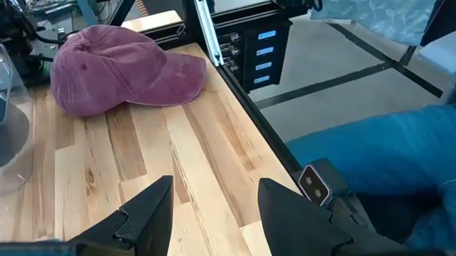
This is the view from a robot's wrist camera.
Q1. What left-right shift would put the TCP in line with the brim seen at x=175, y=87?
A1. 4.9 centimetres left

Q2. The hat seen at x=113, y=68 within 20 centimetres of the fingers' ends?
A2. no

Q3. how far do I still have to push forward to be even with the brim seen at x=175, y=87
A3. 38.0 centimetres

